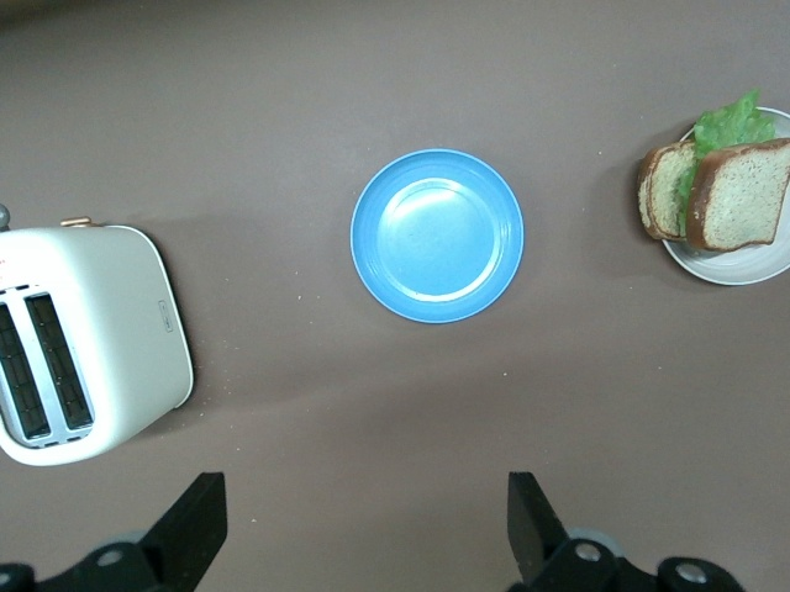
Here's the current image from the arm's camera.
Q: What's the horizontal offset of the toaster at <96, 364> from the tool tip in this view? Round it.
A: Left by 27 centimetres
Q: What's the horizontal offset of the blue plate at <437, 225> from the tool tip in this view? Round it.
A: Right by 5 centimetres
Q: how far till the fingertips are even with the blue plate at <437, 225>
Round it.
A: 41 centimetres
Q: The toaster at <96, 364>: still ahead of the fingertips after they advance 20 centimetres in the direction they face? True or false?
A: True
